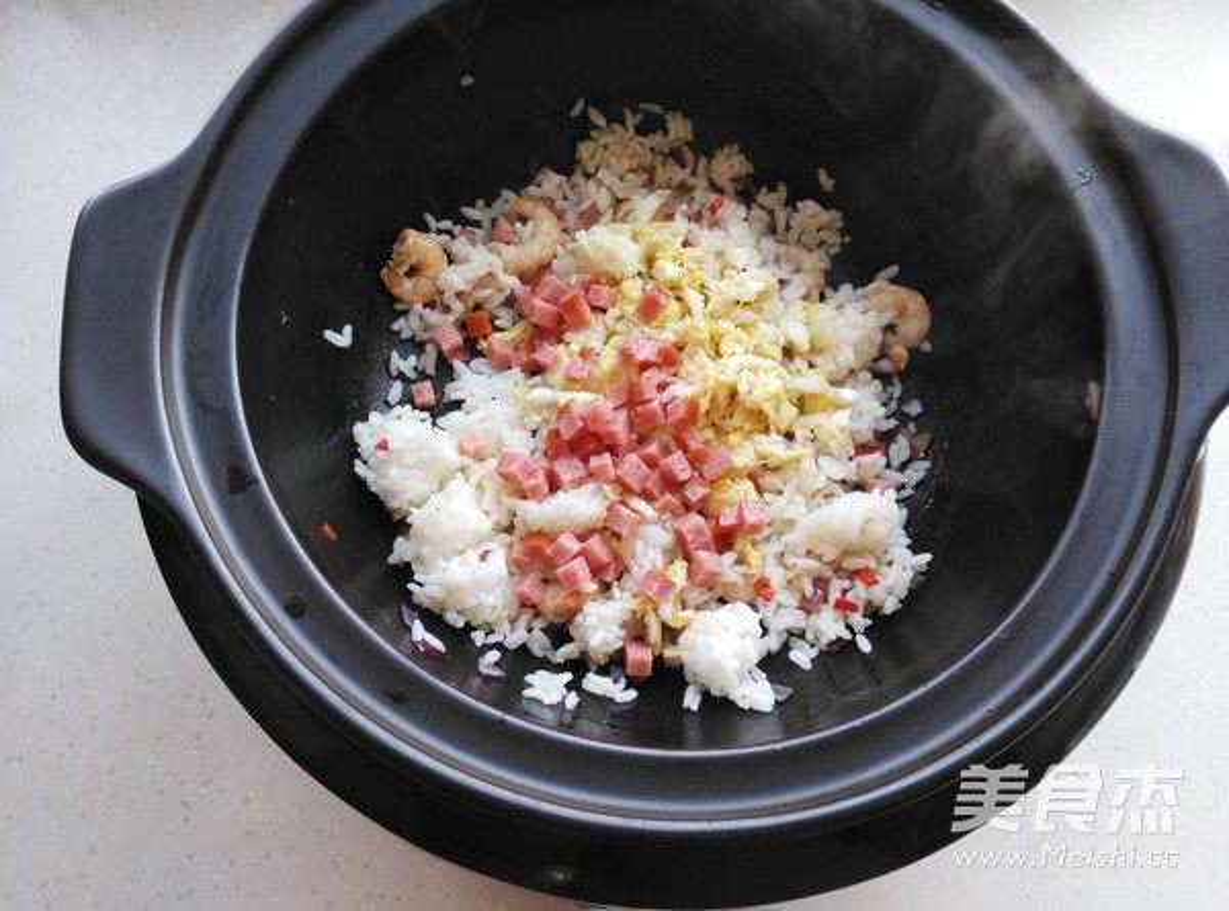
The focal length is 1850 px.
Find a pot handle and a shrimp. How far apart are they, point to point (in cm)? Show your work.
Pot handle: at (121, 330), depth ~ 46.9 cm
Shrimp: at (900, 320), depth ~ 56.0 cm
Difference across the image ~ 21.2 cm
Depth difference = 56.0 - 46.9 = 9.1 cm
Straight-line distance = sqrt(difference across the image**2 + depth difference**2) = sqrt(21.2**2 + 9.1**2) = 23.1 cm
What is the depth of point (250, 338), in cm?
49.2
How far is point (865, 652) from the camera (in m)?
0.523
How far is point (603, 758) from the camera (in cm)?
45.5
